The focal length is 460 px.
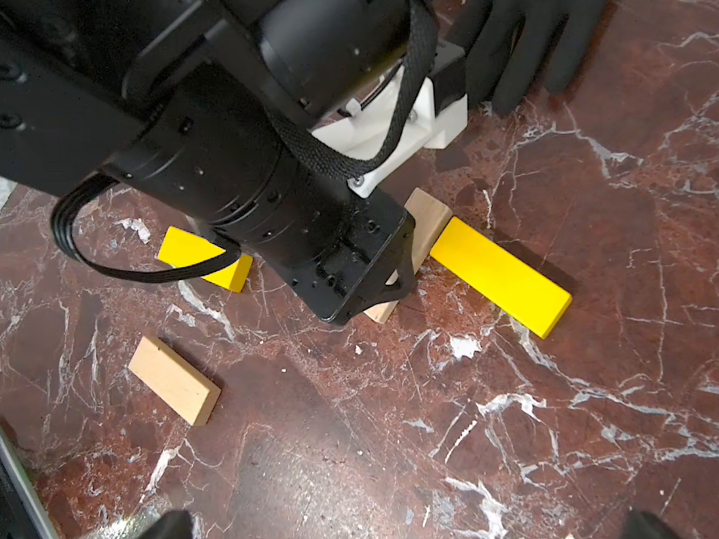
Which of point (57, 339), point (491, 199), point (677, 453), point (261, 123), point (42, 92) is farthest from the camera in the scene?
point (57, 339)

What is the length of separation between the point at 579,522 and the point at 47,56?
0.300 m

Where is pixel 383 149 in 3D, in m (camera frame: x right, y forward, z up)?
(0.010, 0.183, 0.044)

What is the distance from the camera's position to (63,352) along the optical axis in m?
0.482

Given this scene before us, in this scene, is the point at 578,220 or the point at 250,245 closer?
the point at 250,245

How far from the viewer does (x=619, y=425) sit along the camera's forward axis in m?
0.251

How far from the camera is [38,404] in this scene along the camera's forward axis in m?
0.482

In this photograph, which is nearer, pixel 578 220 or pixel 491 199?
pixel 578 220

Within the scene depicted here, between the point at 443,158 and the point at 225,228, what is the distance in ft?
0.628

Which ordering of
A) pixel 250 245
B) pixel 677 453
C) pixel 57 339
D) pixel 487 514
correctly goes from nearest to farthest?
1. pixel 250 245
2. pixel 677 453
3. pixel 487 514
4. pixel 57 339

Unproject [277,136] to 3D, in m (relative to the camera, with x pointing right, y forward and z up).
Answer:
(-0.032, 0.190, 0.050)

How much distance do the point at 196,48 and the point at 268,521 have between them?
0.305 meters

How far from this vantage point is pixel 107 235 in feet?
1.614

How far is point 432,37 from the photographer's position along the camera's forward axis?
0.149 metres

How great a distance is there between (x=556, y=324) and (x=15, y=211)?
23.82 inches

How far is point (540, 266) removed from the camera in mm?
289

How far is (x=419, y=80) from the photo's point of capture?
15.5 cm

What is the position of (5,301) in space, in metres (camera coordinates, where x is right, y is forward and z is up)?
(-0.382, 0.545, -0.032)

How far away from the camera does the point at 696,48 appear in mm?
272

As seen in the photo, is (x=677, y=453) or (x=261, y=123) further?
(x=677, y=453)

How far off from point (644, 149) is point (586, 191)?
42 mm

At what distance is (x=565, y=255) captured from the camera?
0.284 m

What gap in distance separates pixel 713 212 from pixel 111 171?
30.2cm
